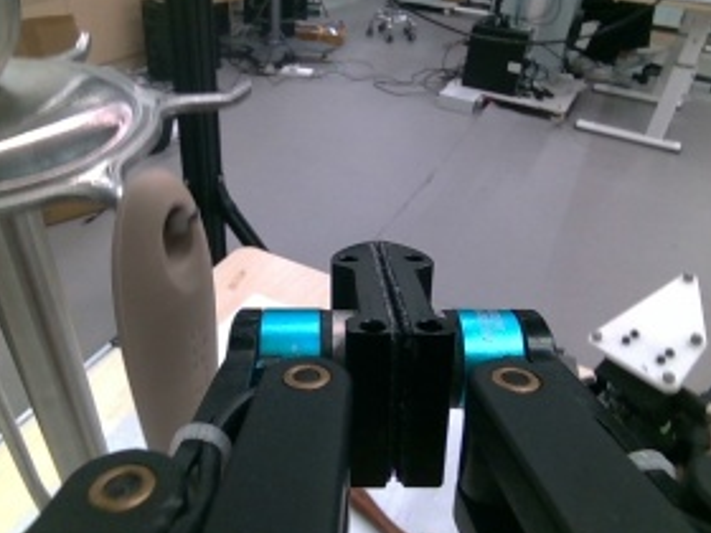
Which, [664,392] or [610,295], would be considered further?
[610,295]

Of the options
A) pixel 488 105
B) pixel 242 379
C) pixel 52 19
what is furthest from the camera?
pixel 488 105

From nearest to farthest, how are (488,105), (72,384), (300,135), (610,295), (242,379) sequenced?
(242,379), (72,384), (610,295), (300,135), (488,105)

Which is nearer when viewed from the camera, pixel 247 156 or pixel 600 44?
pixel 247 156

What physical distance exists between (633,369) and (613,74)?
12.630ft

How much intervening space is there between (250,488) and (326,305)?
2.094 feet

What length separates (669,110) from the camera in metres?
2.789

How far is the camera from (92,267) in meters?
1.675

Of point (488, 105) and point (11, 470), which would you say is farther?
point (488, 105)

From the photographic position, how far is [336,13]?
443.2 cm

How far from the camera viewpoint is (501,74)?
9.664 ft

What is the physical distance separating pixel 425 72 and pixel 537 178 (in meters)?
1.377

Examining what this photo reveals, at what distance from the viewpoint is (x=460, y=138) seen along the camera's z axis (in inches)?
106.29

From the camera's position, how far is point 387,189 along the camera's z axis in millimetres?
2233

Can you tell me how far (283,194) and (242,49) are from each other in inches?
66.78

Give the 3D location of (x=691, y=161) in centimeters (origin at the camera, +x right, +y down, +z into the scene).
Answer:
(158.2, -49.8, 268.2)

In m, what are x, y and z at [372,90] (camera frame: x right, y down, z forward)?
(0.089, -1.012, 3.166)

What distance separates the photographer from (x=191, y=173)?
1428 millimetres

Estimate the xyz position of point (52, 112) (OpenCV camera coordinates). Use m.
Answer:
(-0.066, -0.033, 0.116)

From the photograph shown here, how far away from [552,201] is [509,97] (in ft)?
3.184

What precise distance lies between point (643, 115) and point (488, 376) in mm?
3538

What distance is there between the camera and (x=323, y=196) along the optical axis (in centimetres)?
214.8

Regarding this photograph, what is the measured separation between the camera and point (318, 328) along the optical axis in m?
0.091
